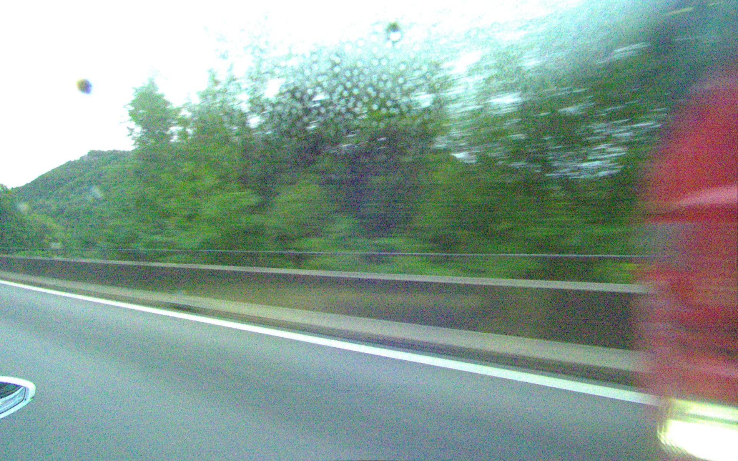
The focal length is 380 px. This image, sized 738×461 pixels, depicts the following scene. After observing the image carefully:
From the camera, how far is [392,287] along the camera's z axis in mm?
6357

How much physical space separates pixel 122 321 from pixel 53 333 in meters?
1.05

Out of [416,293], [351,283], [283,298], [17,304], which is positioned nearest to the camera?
[416,293]

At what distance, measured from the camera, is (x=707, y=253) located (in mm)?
3028

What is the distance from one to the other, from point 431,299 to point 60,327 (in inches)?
256

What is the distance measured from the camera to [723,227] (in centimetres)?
270

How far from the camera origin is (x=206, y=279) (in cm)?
918

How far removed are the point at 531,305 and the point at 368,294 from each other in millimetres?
2633

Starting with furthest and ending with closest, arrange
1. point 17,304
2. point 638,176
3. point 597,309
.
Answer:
point 638,176
point 17,304
point 597,309

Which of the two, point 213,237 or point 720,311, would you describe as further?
point 213,237

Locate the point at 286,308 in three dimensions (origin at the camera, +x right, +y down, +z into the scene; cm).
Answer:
(-169, 139, 768)

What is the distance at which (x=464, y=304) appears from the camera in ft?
18.6

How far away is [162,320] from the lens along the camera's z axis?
739 cm

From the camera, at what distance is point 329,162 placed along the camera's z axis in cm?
2395

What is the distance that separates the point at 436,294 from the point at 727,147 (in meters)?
3.94

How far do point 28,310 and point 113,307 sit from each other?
1.60 metres

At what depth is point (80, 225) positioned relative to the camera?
95.7ft

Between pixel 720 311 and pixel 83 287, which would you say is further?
pixel 83 287

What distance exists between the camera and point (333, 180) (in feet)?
70.9

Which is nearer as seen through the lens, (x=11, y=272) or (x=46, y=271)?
(x=46, y=271)

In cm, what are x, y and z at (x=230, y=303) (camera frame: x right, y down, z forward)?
(-309, 141, 836)

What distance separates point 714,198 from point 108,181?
5125cm

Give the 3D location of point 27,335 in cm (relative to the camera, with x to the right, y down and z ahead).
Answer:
(-557, 152, 613)
